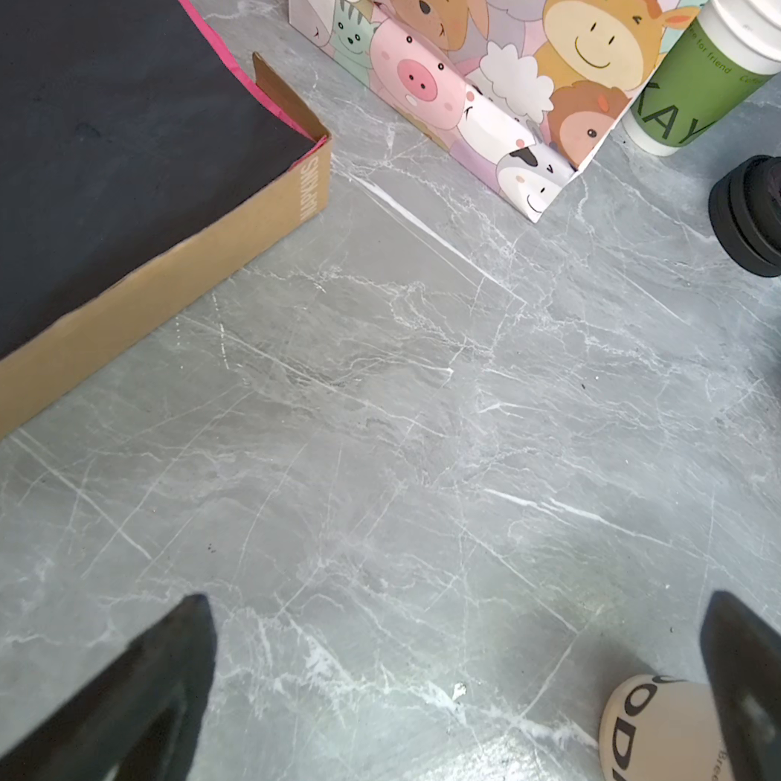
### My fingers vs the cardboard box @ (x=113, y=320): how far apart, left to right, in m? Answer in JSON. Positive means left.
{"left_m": 0.150}

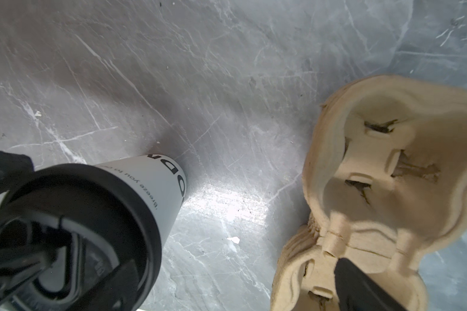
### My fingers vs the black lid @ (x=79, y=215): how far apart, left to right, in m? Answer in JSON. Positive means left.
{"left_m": 0.071}

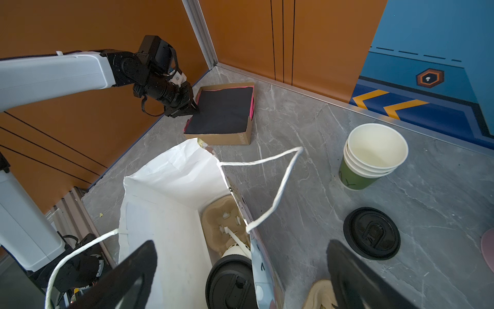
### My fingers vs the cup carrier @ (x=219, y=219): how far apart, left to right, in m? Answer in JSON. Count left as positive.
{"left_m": 0.057}

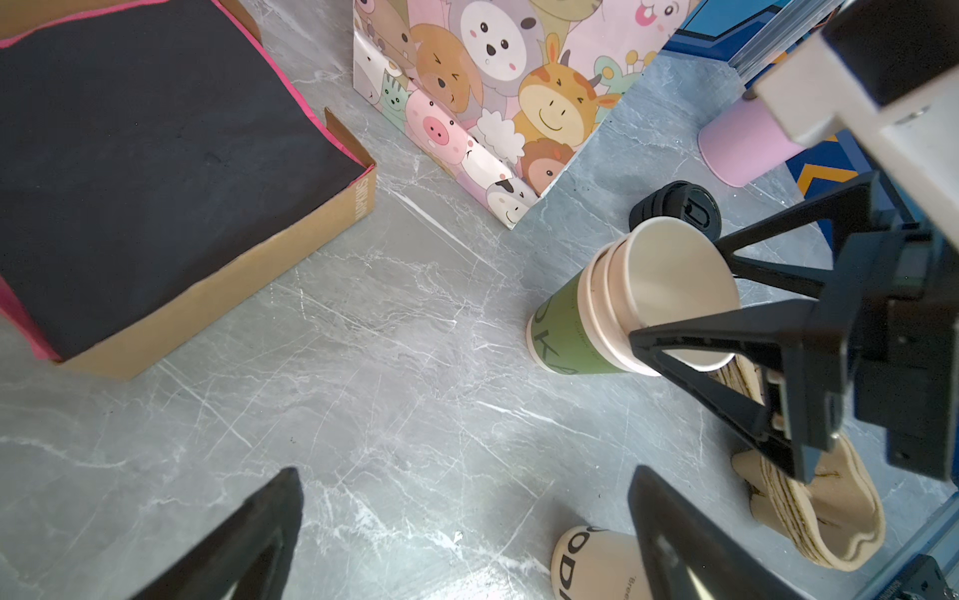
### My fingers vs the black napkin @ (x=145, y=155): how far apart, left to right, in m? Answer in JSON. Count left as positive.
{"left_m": 0.209}

